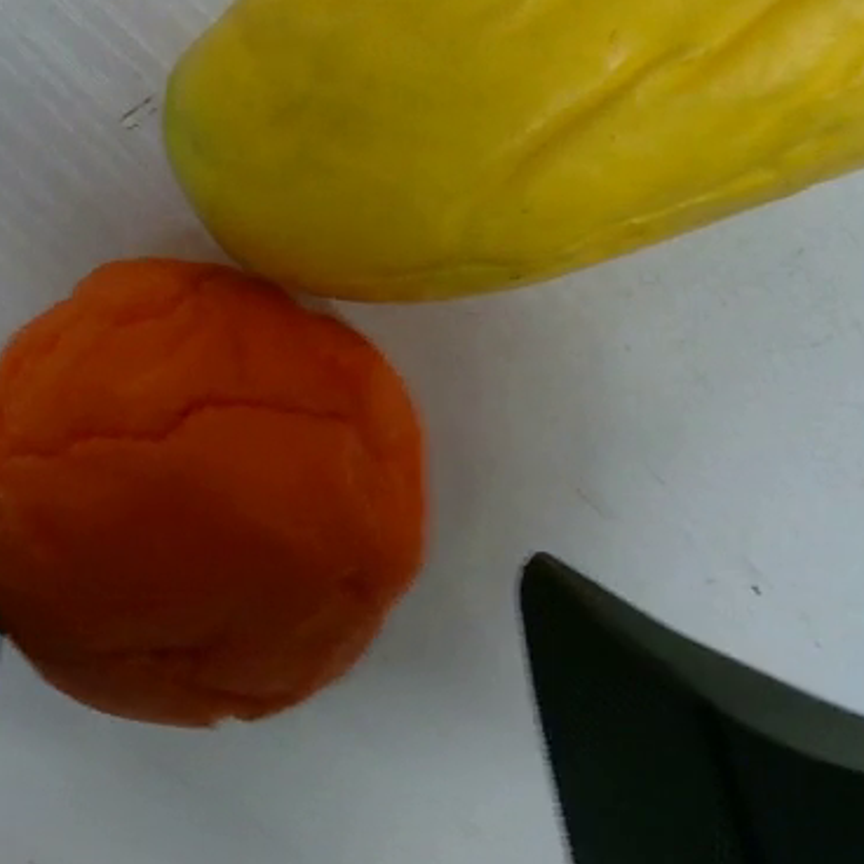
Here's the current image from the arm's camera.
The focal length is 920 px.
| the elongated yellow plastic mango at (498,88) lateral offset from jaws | Right by 3 centimeters. |
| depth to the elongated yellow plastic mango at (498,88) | 9 centimeters. |
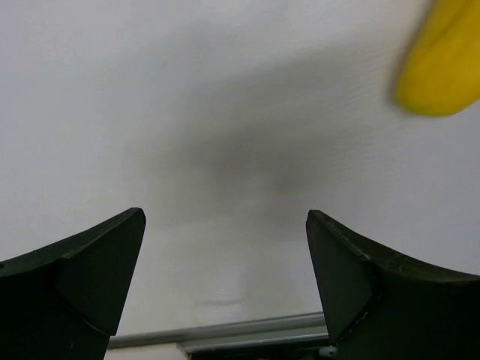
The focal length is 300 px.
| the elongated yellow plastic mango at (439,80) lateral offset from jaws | Right by 12 centimeters. |
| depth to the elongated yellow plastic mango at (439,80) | 16 centimeters. |
